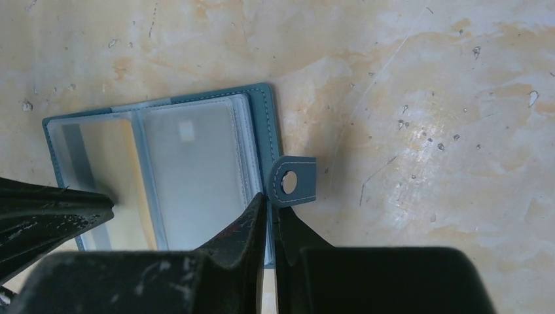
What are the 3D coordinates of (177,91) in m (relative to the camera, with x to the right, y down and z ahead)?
(-0.057, -0.038, 0.159)

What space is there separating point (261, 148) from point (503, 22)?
0.118 meters

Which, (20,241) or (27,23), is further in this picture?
(27,23)

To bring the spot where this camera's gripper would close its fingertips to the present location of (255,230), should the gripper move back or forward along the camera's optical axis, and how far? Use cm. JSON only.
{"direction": "back", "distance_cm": 5.4}

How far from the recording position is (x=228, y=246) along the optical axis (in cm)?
7.9

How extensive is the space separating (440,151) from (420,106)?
23mm

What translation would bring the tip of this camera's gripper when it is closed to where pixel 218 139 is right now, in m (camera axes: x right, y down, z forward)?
(-0.028, -0.031, 0.003)

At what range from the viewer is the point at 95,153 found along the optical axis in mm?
174

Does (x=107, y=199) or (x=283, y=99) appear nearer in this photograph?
(x=283, y=99)

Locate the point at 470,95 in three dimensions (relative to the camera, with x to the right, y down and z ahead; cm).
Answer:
(8.5, -2.8, 12.3)

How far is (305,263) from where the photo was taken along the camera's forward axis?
1.56 inches

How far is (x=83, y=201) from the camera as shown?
0.521 feet

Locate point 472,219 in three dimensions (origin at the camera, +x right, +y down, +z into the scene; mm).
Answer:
(92, 29, 133)

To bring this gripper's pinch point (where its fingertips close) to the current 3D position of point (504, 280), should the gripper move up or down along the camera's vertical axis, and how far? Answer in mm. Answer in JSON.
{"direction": "down", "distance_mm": 39}

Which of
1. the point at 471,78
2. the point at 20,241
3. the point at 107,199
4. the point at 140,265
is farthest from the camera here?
the point at 107,199

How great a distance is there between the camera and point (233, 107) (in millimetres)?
147

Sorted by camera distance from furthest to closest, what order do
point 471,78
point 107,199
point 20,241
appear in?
point 107,199, point 20,241, point 471,78

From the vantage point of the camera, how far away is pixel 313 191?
147mm

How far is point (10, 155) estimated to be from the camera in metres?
0.205

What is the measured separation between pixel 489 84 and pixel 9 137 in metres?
0.296

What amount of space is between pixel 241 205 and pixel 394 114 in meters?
0.090

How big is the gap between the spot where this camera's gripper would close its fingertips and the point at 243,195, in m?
0.015

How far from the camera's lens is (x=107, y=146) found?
171 millimetres

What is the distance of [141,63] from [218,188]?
0.278 feet

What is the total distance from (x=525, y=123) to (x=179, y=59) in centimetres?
16.9

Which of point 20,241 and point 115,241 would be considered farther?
point 115,241

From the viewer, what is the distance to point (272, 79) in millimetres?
144
